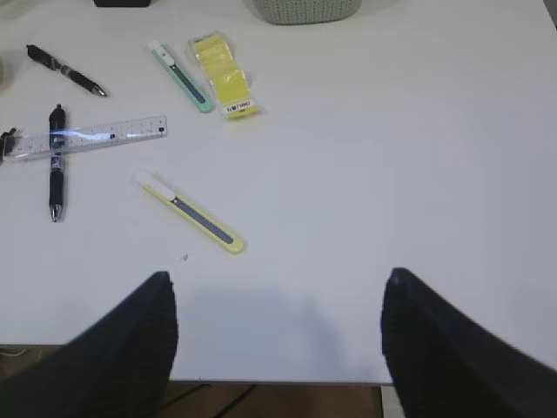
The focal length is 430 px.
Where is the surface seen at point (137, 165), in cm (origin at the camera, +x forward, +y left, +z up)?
(42.9, 14.3, 2.7)

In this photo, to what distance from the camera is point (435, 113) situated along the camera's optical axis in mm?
432

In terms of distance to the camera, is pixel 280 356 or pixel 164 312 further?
pixel 280 356

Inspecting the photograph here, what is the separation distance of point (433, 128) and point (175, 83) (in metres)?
0.283

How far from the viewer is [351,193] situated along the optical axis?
394 mm

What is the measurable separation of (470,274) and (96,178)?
353mm

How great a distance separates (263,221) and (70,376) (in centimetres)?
31.6

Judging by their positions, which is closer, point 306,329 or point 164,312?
point 164,312

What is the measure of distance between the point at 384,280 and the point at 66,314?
0.264m

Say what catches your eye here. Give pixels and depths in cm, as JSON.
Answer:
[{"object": "yellow knife", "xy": [189, 212], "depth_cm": 38.7}]

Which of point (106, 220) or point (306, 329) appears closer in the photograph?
point (306, 329)

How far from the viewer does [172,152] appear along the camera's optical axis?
0.435 m

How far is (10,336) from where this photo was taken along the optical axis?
352 millimetres

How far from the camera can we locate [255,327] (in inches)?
13.39

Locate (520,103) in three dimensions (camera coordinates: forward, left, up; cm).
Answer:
(43.0, -24.0, 8.9)

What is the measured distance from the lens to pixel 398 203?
1.263 feet

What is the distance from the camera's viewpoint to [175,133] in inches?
17.59

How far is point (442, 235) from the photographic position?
1.202 ft
